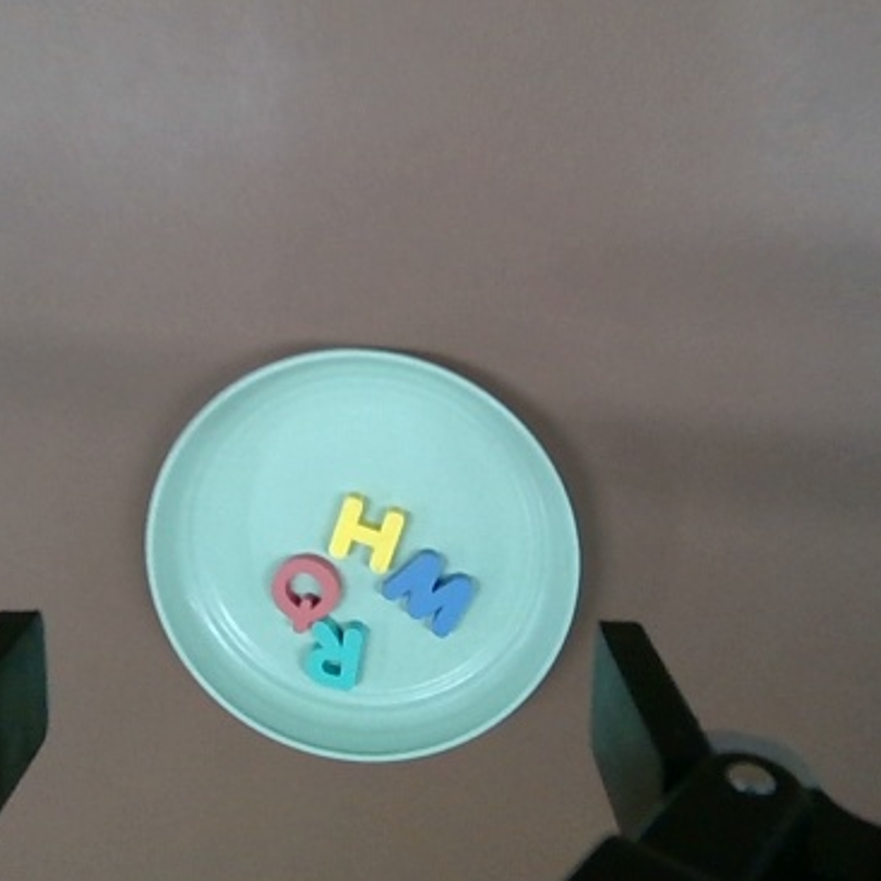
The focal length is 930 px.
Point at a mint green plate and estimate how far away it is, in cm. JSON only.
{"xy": [320, 426], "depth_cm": 44.3}
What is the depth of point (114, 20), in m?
0.426
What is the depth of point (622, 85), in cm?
40.8
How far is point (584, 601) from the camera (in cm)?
44.7
